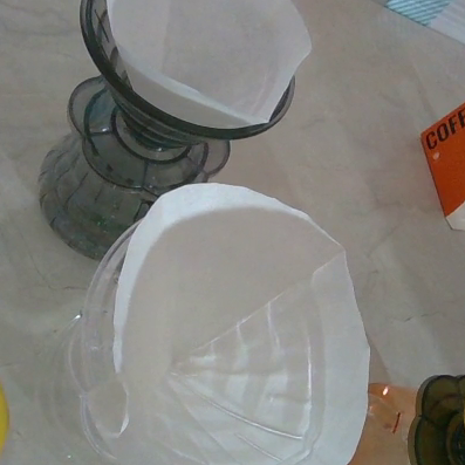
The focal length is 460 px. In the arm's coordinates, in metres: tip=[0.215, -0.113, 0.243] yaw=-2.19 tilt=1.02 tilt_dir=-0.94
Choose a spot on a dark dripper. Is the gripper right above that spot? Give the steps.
Dark dripper: at (116, 143)
Spot straight below the gripper: (153, 421)
Error right in the image ≈ -0.009 m
Error up in the image ≈ 0.150 m
Image right, in the arm's axes = (cos(yaw), sin(yaw)) = (cos(-2.19), sin(-2.19)) = (-0.580, -0.814)
Image up, in the arm's axes = (-sin(yaw), cos(yaw)) = (0.814, -0.580)
Move = error right × image right + error up × image up = -0.009 × (-0.580, -0.814) + 0.150 × (0.814, -0.580) = (0.127, -0.080) m
New position = tip + move = (0.215, -0.113) + (0.127, -0.080) = (0.342, -0.193) m
Length of the move = √(0.127² + (-0.080)²) = 0.150 m
Lined up (within 0.02 m)? 0.150 ≥ 0.02, so no
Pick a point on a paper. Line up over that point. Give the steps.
Paper: at (239, 295)
Spot straight below the gripper: (153, 421)
Error right in the image ≈ 0.046 m
Error up in the image ≈ 0.056 m
Image right, in the arm's axes = (cos(yaw), sin(yaw)) = (cos(-2.19), sin(-2.19)) = (-0.580, -0.814)
Image up, in the arm's axes = (-sin(yaw), cos(yaw)) = (0.814, -0.580)
Move = error right × image right + error up × image up = 0.046 × (-0.580, -0.814) + 0.056 × (0.814, -0.580) = (0.019, -0.070) m
New position = tip + move = (0.215, -0.113) + (0.019, -0.070) = (0.234, -0.183) m
Length of the move = √(0.019² + (-0.070)²) = 0.073 m
Lined up to begin with (within 0.02 m)? 0.073 ≥ 0.02, so no
